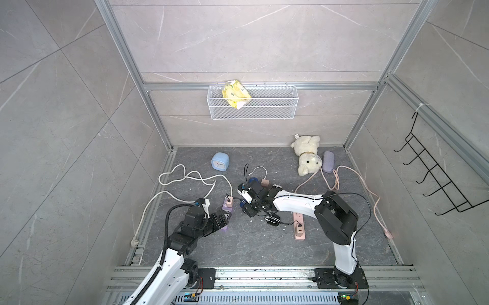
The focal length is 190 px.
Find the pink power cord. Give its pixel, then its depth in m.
(388, 233), 0.892 m
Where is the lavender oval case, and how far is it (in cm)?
(328, 164), 109.6 cm
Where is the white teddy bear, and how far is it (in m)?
(310, 161), 1.048 m
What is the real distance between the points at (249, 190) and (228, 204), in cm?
20.9
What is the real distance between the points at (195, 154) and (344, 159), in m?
0.95
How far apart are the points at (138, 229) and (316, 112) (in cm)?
114.8
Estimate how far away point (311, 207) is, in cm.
53.8
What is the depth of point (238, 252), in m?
0.82
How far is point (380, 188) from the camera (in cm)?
98.8
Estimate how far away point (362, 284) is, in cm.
73.3
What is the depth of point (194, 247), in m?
0.62
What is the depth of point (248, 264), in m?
0.79
